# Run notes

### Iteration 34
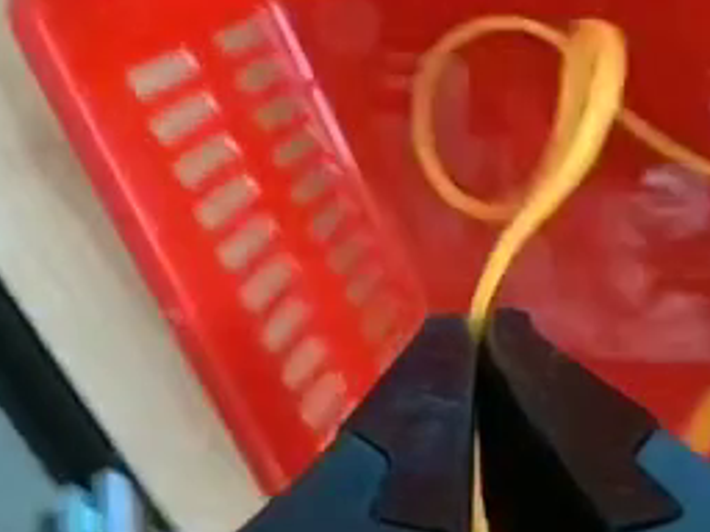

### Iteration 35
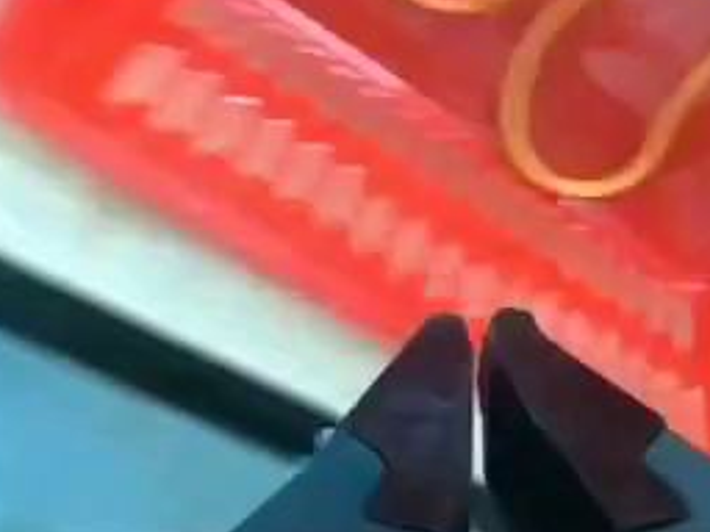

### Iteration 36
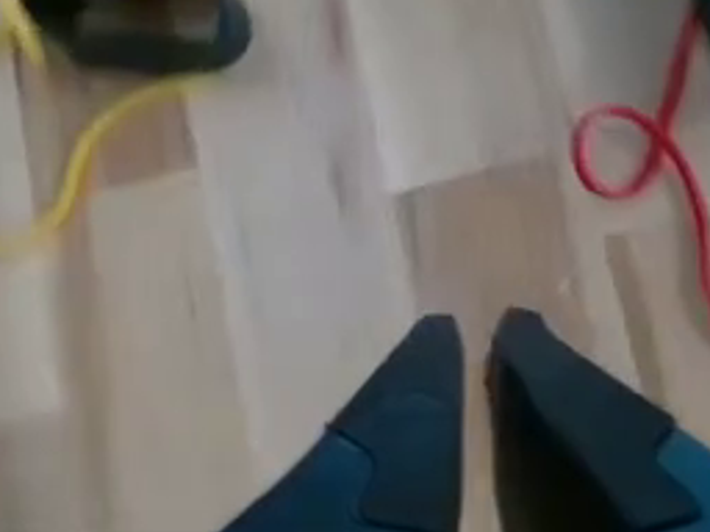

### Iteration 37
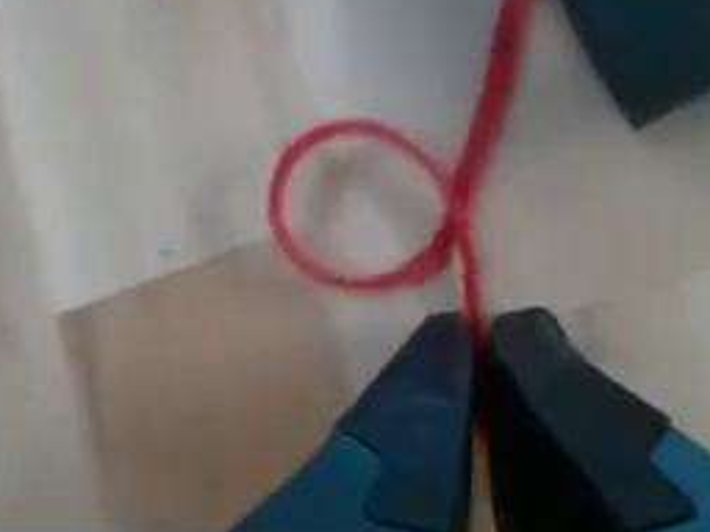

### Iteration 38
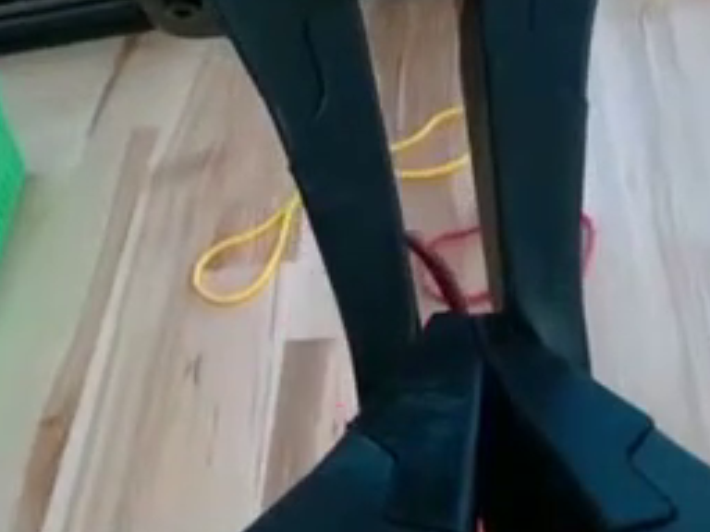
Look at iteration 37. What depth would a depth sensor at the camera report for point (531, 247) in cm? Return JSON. {"value_cm": 10.5}
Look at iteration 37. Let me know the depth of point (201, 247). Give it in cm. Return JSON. {"value_cm": 11.7}
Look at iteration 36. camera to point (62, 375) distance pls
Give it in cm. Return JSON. {"value_cm": 22.0}
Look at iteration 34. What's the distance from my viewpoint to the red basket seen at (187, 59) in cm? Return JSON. {"value_cm": 13.3}
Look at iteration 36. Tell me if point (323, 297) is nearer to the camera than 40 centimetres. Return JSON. {"value": true}
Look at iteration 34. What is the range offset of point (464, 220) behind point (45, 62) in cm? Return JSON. {"value_cm": 5.6}
